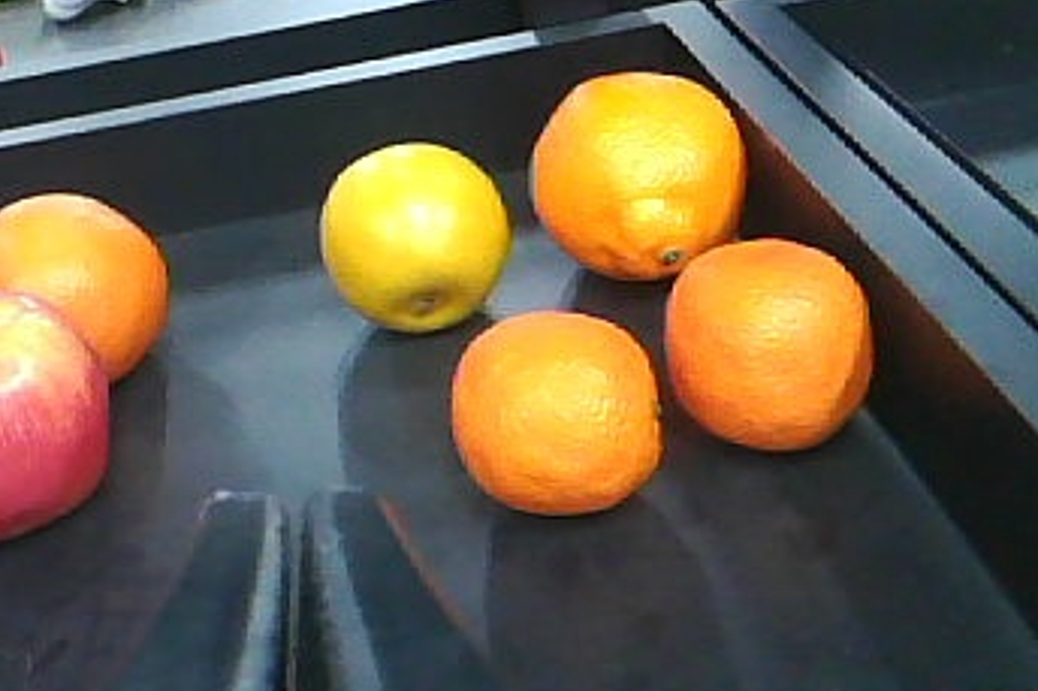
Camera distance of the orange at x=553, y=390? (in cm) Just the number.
51.5
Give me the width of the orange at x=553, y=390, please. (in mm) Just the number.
71
